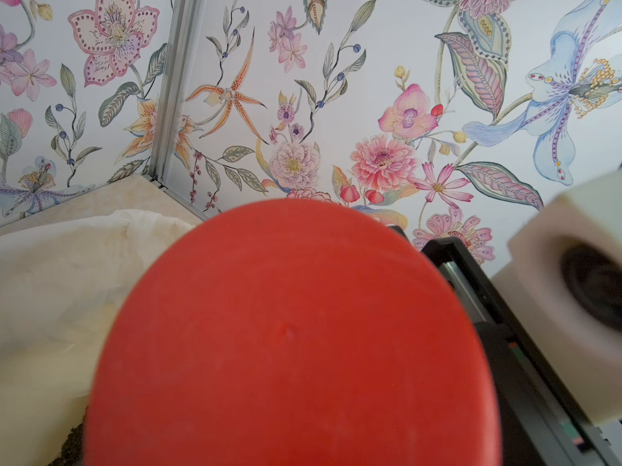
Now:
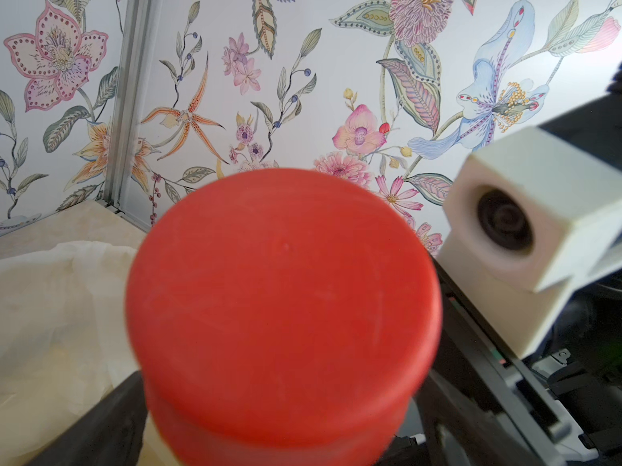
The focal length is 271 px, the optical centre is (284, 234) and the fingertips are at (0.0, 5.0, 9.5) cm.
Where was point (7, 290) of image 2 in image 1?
[72, 250]
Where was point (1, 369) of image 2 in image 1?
[65, 320]
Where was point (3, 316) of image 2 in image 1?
[67, 273]
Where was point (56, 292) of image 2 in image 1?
[112, 256]
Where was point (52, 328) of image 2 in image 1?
[108, 289]
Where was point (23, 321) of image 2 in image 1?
[84, 279]
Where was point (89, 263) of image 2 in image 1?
[142, 231]
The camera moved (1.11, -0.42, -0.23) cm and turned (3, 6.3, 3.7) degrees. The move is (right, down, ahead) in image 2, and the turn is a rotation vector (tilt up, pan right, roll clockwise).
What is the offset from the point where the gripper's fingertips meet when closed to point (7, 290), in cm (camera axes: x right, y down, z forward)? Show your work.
In image 1: (72, 250)
Lens distortion: small
Without the rotation = (72, 250) rotated by (-3, -6.3, -3.7) degrees = (20, 283)
Shift in x = 20 − 7 = 13 px
Pixels from centre = 20 − 284 = -264 px
Depth = (focal length × move right − pixels from centre × move ahead) ÷ shift = (271 × 1.11 − (-264) × (-0.23)) ÷ 13 = (300.81 − 60.72) ÷ 13 = 240.09 ÷ 13 = 18.5 cm
Right of the camera ≈ -19.0 cm
Down from the camera ≈ 3.7 cm
From the fingertips = (right, down, depth) − fingertips = (-19.0, 3.7, 18.5) − (0.0, 5.0, 9.5) = (-19.0, -1.3, 9.0) cm
Would closing now pinch that exact spot? no
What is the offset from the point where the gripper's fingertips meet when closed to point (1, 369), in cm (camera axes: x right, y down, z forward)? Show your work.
In image 1: (65, 320)
Lens distortion: small
Without the rotation = (65, 320) rotated by (-3, -6.3, -3.7) degrees = (13, 363)
Shift in x = 13 − 1 = 12 px
Pixels from centre = 13 − 284 = -271 px
Depth = (focal length × move right − pixels from centre × move ahead) ÷ shift = (271 × 1.11 − (-271) × (-0.23)) ÷ 12 = (300.81 − 62.33) ÷ 12 = 238.48 ÷ 12 = 19.9 cm
Right of the camera ≈ -20.9 cm
Down from the camera ≈ 9.4 cm
From the fingertips = (right, down, depth) − fingertips = (-20.9, 9.4, 19.9) − (0.0, 5.0, 9.5) = (-20.9, 4.4, 10.4) cm
Would closing now pinch that exact spot? no
